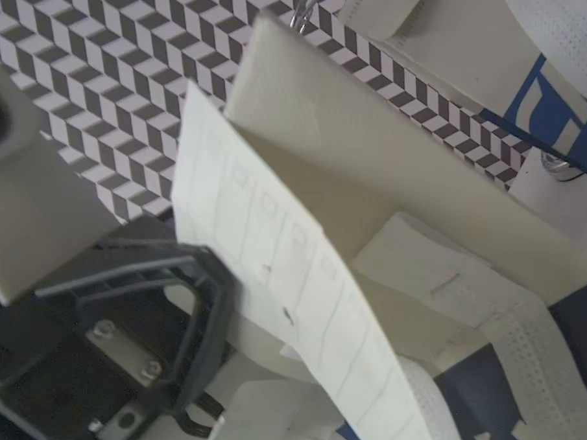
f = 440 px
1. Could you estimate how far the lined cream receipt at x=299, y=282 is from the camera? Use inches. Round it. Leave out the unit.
5
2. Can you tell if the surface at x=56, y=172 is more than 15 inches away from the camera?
no
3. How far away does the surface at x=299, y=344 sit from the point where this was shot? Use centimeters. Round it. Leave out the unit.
13
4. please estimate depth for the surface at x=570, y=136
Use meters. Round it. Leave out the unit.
0.15
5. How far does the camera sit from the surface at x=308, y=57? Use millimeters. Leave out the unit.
98
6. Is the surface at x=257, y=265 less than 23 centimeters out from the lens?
yes
